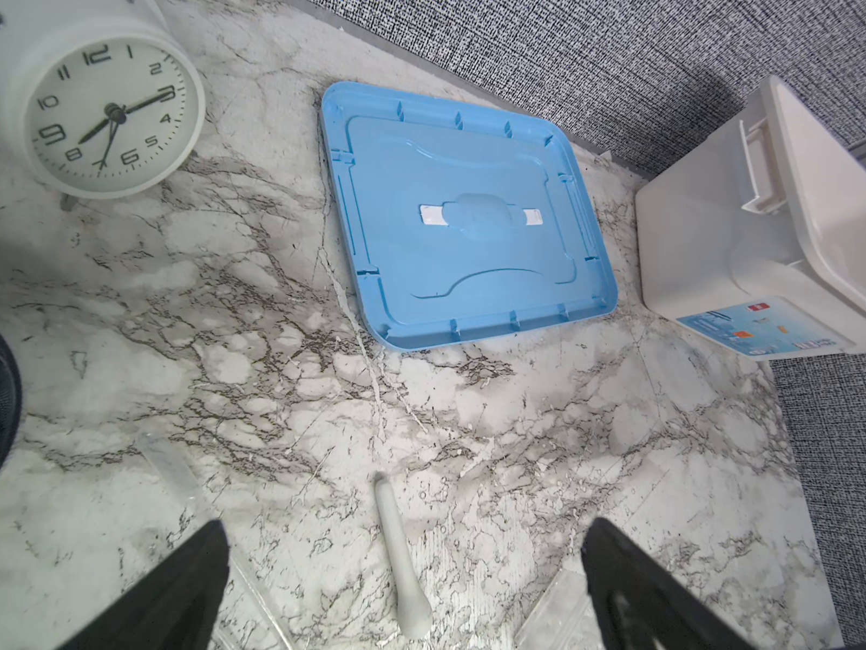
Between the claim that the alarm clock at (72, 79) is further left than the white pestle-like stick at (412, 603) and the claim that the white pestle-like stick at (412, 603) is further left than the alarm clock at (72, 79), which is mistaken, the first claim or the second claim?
the second claim
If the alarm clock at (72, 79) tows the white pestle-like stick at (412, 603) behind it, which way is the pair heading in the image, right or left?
left
